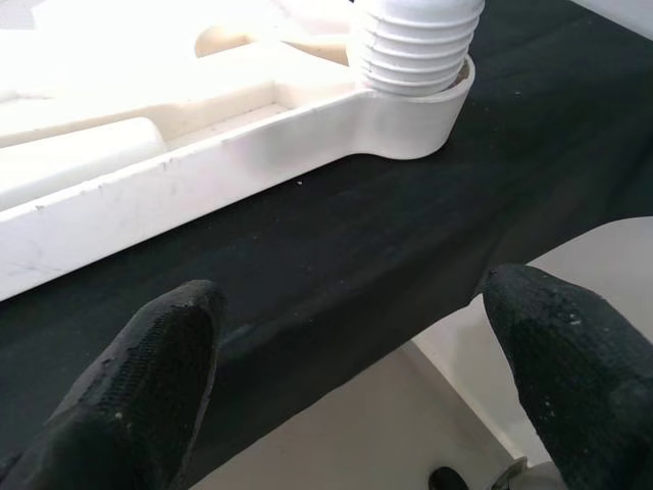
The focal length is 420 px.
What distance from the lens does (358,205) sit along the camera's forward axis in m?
0.213

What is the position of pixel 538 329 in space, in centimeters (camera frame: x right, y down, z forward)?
(3.9, 1.5, 7.7)

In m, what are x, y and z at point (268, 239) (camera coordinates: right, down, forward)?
(-0.029, -0.003, 0.197)

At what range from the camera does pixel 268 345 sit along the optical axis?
6.74 inches

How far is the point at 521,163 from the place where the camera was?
0.244 m

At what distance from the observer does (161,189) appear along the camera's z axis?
6.73 inches

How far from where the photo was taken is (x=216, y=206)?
0.199m

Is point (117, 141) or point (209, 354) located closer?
point (209, 354)

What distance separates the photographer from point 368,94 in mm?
198

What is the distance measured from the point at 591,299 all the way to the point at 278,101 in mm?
208

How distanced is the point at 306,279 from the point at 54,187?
4.22 inches

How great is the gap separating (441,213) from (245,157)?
103 millimetres

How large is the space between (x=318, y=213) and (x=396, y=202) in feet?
0.137

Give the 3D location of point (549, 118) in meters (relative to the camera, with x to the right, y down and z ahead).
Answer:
(0.145, -0.084, 0.271)

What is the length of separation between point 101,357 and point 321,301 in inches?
4.74

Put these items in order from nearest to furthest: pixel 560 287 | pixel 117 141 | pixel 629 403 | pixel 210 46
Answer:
pixel 629 403 → pixel 560 287 → pixel 117 141 → pixel 210 46

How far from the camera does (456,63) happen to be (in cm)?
19.7

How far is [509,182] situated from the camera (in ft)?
0.767

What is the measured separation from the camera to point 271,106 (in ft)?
0.801

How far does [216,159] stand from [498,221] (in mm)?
152

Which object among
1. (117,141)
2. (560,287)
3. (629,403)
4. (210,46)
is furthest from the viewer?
(210,46)

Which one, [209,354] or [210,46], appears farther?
[210,46]

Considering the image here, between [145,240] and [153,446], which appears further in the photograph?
[145,240]
